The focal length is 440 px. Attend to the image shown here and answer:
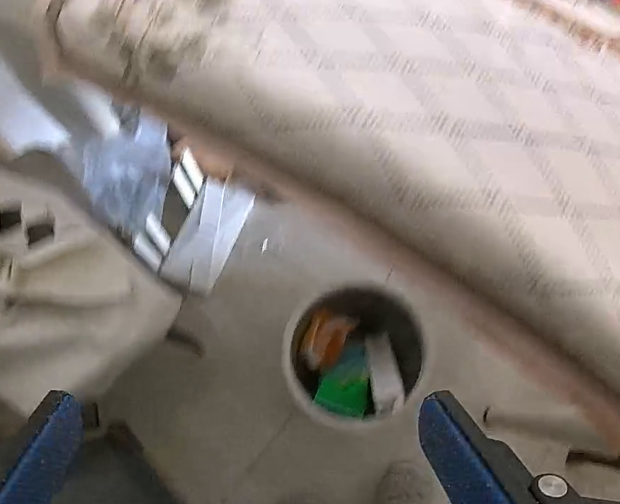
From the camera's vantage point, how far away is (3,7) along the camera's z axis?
0.364m

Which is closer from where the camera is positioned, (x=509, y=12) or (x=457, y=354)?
(x=509, y=12)

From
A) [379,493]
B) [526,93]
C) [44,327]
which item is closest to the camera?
[526,93]

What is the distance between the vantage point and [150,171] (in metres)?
0.902

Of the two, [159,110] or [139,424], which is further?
[139,424]

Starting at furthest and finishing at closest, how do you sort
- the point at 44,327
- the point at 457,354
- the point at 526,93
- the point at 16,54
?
the point at 457,354
the point at 16,54
the point at 44,327
the point at 526,93

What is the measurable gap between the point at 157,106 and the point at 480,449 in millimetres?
344

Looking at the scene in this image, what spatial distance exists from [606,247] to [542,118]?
0.354 ft

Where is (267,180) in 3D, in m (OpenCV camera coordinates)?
(-0.033, -0.056, 0.335)

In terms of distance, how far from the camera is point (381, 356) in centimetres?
77.0

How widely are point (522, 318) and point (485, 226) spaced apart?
0.236 feet

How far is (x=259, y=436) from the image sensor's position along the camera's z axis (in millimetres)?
896

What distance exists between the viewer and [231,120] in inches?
11.89

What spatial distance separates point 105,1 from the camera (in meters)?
0.318

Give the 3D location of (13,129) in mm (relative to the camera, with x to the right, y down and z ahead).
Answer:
(-544, -239, 649)

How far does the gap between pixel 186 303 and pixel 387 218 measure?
788 millimetres

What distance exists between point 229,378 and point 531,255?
2.627ft

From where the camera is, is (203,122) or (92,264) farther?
(92,264)

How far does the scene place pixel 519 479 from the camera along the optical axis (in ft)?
0.241

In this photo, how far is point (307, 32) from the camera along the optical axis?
0.305 m

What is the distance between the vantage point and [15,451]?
0.225 feet

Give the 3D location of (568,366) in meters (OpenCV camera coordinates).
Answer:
(0.197, 0.081, 0.276)

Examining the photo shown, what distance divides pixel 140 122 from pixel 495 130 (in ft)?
2.563
